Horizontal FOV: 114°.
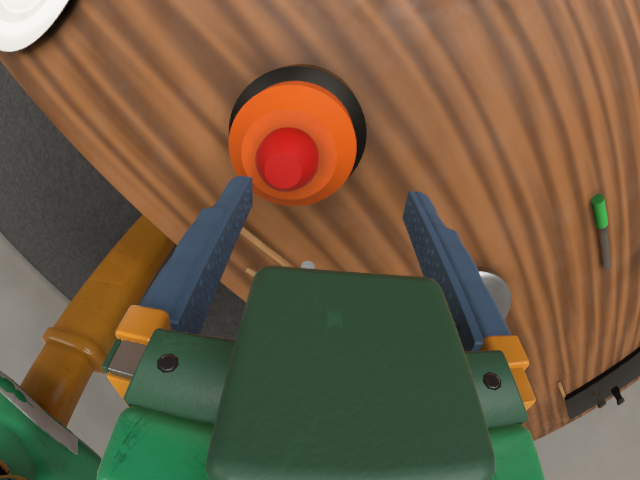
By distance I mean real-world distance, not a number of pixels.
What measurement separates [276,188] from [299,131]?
0.138ft

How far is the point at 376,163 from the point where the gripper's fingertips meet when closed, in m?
0.184

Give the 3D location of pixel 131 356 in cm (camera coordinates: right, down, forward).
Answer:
(-4.5, 2.8, 6.4)

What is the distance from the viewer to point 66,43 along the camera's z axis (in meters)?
0.245

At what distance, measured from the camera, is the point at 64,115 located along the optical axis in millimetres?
296

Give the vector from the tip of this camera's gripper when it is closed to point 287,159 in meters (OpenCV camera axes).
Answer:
(-0.025, -0.028, 0.029)

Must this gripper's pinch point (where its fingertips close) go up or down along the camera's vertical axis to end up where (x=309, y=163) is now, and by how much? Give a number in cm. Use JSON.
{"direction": "up", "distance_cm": 2.7}

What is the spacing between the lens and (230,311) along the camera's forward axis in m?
1.559

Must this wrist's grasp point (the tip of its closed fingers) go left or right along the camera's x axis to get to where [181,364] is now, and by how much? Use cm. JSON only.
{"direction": "left", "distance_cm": 3.2}

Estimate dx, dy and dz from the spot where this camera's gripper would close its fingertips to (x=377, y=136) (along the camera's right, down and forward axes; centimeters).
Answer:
(5.4, -8.4, 14.8)

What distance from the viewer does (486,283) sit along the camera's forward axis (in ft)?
1.306

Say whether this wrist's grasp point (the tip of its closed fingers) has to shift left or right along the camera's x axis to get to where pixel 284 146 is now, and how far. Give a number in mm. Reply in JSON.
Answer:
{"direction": "left", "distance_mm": 27}

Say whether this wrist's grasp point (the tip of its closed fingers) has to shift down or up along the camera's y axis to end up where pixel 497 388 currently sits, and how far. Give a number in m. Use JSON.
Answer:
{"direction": "down", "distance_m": 0.054}

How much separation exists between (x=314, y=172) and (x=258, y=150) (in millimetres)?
41

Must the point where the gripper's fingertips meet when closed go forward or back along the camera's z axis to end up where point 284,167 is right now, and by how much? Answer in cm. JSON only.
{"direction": "forward", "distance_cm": 3.2}

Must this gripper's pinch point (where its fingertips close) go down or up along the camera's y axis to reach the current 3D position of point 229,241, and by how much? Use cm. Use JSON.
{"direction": "down", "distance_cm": 2.3}

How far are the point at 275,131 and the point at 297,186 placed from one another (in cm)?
4.1

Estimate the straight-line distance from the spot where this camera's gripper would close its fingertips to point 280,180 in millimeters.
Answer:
50

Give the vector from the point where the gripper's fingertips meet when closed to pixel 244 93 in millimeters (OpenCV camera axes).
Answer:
(-70, -103, 84)

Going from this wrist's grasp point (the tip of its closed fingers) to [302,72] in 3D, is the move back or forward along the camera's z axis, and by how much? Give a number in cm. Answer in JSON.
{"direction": "forward", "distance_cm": 7.2}
